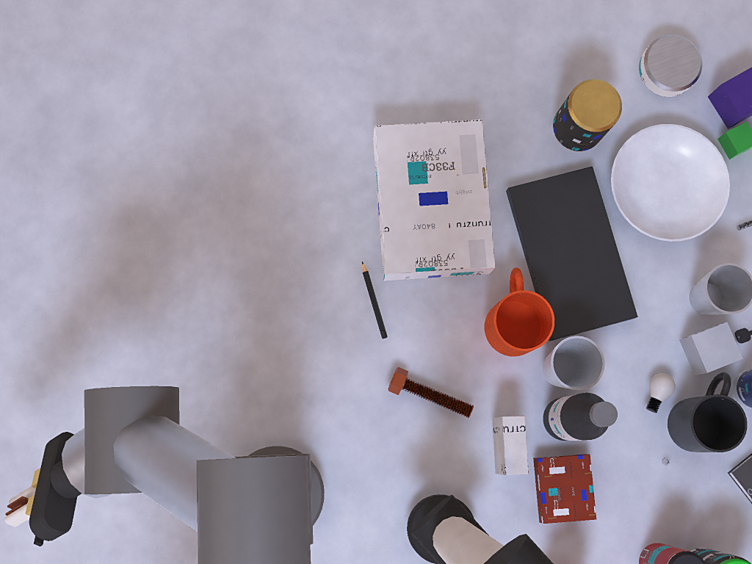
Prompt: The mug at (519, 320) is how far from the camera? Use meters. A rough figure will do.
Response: It's 1.6 m away.

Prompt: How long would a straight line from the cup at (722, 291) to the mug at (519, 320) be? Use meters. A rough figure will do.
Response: roughly 0.3 m

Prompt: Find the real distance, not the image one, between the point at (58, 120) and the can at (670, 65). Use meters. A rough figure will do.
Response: Approximately 0.9 m.

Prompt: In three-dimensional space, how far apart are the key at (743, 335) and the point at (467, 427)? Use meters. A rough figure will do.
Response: It comes to 0.4 m.

